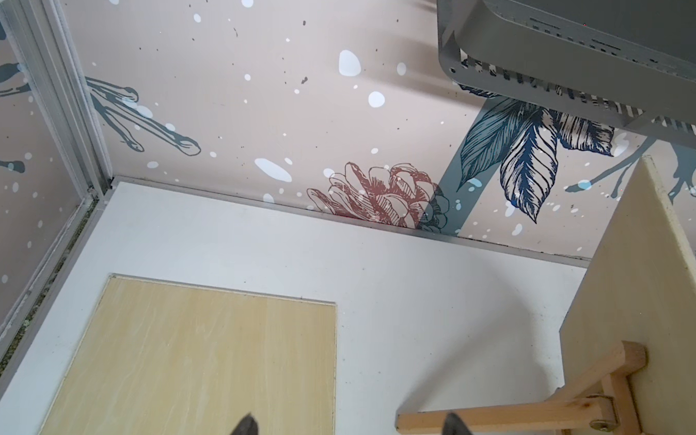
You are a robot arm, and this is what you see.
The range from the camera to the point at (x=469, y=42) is 10.8 inches.
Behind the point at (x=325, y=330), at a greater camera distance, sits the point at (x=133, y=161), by 3.2 inches.
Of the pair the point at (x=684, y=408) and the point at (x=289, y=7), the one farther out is the point at (x=289, y=7).
